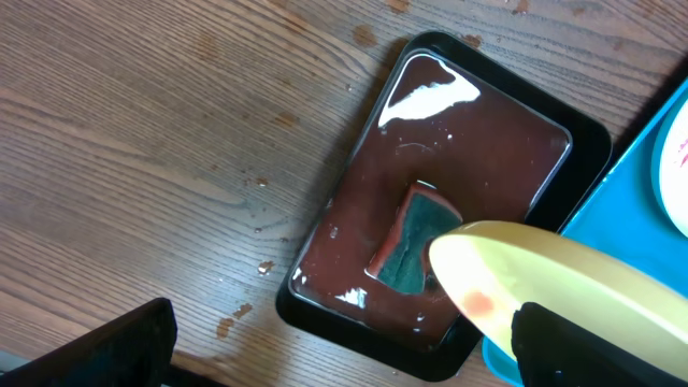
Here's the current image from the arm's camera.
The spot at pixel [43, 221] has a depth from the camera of 12.7 inches.
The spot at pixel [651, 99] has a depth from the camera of 11.9 inches.
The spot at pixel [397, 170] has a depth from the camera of 12.3 inches.
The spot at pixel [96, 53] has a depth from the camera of 11.3 inches.
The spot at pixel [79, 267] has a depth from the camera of 13.2 inches.
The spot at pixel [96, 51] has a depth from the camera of 11.2 inches.
